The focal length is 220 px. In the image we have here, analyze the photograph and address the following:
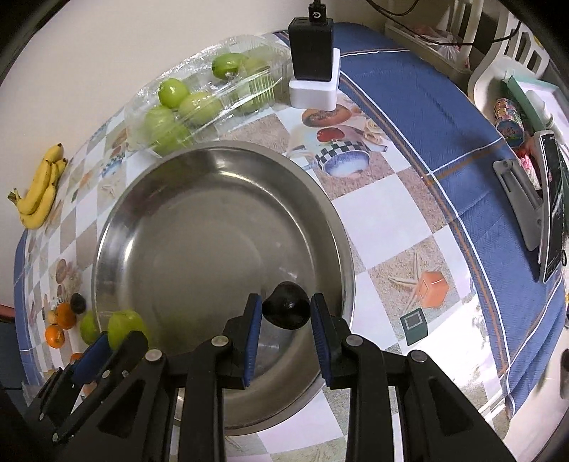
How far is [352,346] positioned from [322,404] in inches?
4.13

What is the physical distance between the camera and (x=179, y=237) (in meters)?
0.184

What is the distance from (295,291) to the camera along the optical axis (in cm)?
12.6

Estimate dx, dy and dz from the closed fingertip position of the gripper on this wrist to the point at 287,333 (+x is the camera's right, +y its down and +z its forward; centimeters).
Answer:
(0.2, 2.9, 2.3)

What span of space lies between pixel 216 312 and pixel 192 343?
0.037 meters

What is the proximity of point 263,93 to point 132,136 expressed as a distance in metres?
0.154

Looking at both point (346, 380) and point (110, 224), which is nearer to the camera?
point (346, 380)

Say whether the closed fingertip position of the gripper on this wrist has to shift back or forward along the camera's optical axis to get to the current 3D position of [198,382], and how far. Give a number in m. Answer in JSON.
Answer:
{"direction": "back", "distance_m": 0.076}

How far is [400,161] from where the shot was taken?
17.1 centimetres

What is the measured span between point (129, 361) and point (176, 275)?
9.1 cm

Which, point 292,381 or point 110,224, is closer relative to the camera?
point 292,381

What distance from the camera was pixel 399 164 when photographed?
0.560 ft

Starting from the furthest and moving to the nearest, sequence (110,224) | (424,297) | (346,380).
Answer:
1. (110,224)
2. (424,297)
3. (346,380)

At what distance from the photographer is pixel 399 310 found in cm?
14.3

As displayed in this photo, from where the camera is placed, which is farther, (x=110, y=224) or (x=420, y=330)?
(x=110, y=224)

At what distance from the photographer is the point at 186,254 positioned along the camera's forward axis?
0.589ft

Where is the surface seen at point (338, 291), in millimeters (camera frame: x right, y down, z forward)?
(33, 29, 128)

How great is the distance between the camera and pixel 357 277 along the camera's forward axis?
0.155 metres

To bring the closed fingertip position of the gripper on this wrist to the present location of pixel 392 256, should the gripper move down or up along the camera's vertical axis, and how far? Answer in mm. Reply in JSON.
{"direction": "up", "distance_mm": 27}

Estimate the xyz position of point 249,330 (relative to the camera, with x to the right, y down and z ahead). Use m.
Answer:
(-0.015, 0.036, 0.086)

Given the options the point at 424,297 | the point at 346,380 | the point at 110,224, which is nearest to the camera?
the point at 346,380

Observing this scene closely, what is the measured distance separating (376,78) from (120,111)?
1.473 ft

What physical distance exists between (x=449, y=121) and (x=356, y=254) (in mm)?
212

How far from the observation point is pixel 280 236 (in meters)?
0.168

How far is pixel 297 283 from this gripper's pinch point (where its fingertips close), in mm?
31

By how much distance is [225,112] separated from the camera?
0.607 ft

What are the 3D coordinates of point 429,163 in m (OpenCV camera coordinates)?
(0.141, -0.078, 0.166)
